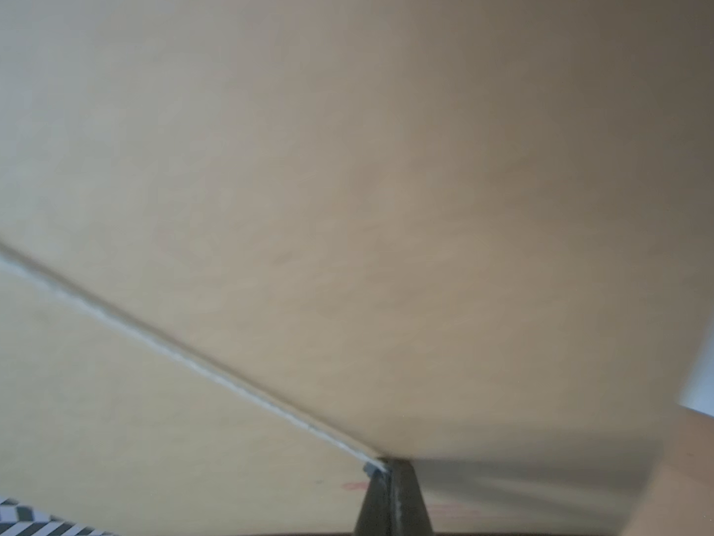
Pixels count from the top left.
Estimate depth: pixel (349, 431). about 85mm
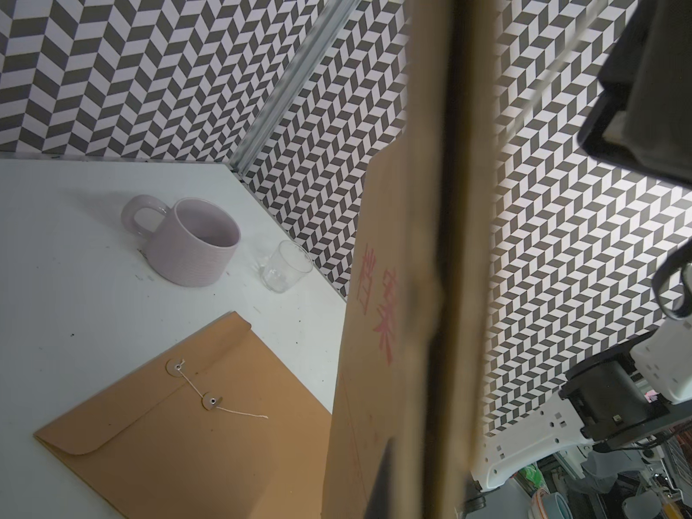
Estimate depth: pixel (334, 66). about 655mm
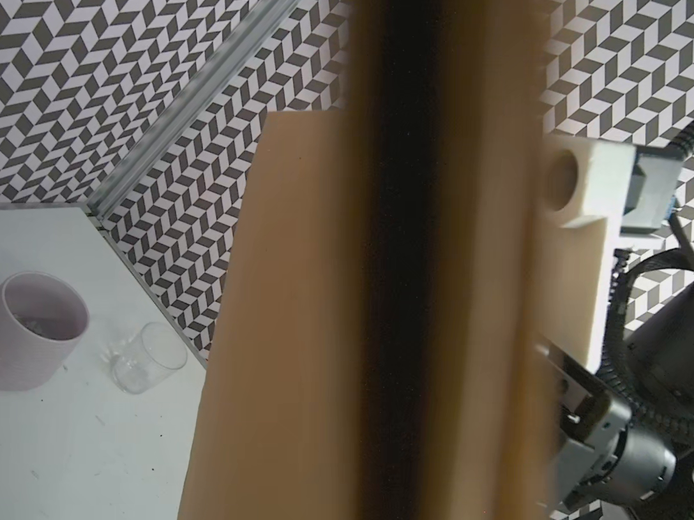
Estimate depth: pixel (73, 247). about 649mm
